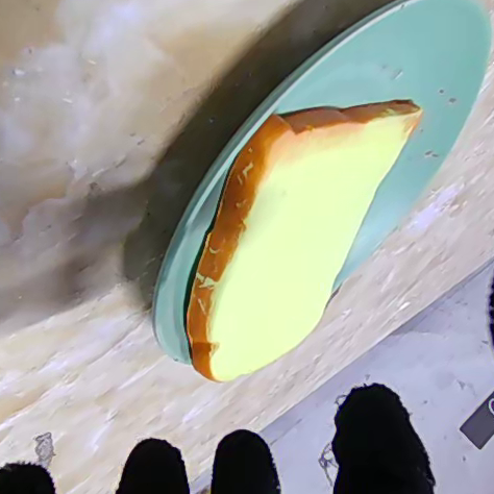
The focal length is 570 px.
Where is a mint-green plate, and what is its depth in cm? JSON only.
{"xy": [410, 54], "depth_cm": 21.2}
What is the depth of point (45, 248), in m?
0.168
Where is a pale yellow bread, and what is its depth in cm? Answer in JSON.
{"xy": [317, 158], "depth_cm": 20.6}
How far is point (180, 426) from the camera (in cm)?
39.6
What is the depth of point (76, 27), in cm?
12.3
